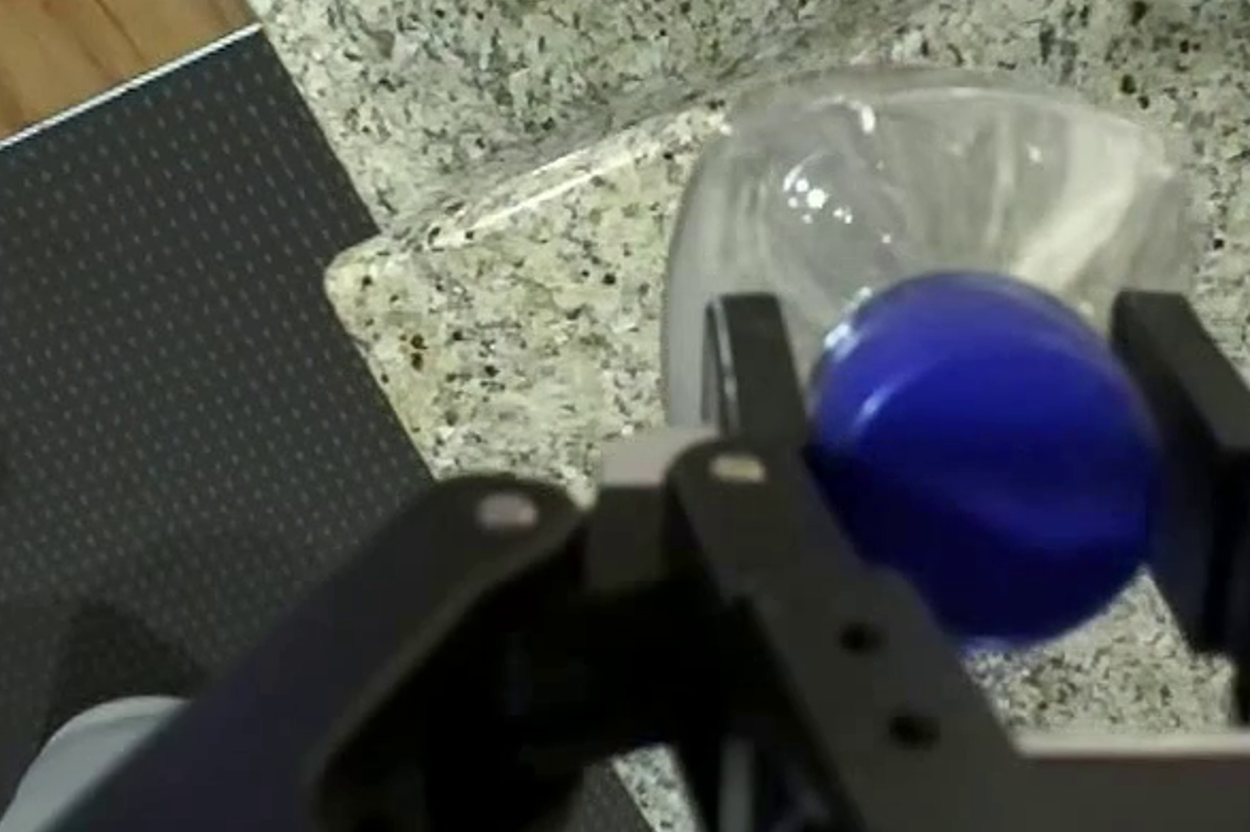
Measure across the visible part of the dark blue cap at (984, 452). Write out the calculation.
Real span ≈ 3.6 cm
Edge pixels: (876, 296), (1096, 612)
Span in pixels = √((1096 - 876)² + (612 - 296)²) = 385 px
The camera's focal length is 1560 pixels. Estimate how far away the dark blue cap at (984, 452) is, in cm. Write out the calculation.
Depth = focal length × real span / span in pixels = 1560 × 3.6 / 385 = 14.6 cm
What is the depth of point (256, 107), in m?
1.699
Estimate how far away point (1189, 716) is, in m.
0.848
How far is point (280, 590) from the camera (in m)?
1.973
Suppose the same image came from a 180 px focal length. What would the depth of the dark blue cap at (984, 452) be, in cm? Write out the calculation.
Depth = focal length × real span / span in pixels = 180 × 3.6 / 385 = 1.7 cm
